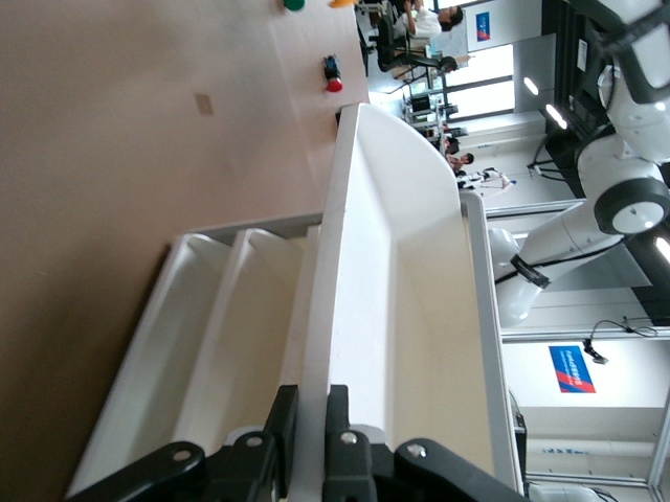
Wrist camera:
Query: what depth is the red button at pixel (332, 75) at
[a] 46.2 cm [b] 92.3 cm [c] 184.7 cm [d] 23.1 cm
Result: [b]
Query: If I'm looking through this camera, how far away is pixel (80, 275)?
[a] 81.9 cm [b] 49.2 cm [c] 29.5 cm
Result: [c]
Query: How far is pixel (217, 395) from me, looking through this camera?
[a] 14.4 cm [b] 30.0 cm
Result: [b]
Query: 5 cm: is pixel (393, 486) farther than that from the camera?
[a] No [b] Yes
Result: [b]
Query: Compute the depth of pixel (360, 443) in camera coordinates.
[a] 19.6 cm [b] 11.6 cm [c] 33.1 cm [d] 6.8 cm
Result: [b]
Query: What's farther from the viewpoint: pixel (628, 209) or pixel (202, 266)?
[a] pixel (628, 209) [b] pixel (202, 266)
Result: [a]
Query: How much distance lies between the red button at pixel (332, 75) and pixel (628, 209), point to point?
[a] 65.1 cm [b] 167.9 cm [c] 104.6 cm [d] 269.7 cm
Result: [a]
